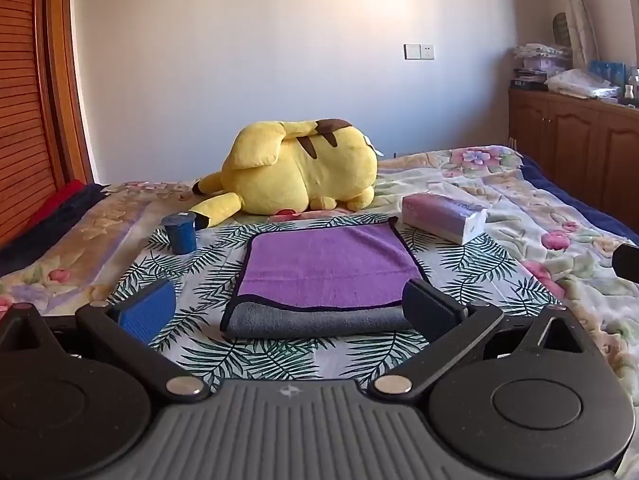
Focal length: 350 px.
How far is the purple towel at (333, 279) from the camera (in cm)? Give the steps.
True size ≈ 28.0 cm
Edges: (236, 287), (420, 272)
Size in pixels = √((420 - 236)² + (287 - 272)²) = 185 px
Depth = focal length · true size / size in pixels = 350 · 28.0 / 185 = 53.0 cm
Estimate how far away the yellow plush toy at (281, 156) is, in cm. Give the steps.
True size ≈ 21.2 cm
Edges: (278, 121), (287, 209)
Size in pixels = √((287 - 278)² + (209 - 121)²) = 88 px
Depth = focal length · true size / size in pixels = 350 · 21.2 / 88 = 84.3 cm
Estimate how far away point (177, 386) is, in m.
0.058
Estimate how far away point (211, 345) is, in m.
0.396
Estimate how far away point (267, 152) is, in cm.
79.3
